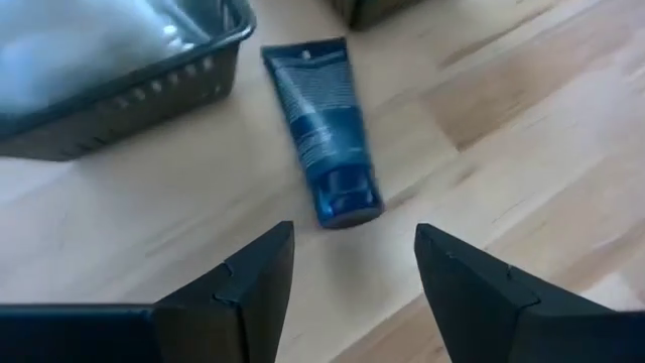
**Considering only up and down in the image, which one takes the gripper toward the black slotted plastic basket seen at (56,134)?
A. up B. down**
A

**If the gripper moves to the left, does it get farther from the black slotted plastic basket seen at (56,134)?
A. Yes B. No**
B

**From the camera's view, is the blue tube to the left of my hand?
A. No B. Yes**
B

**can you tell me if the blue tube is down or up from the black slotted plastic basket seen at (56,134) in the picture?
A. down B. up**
B

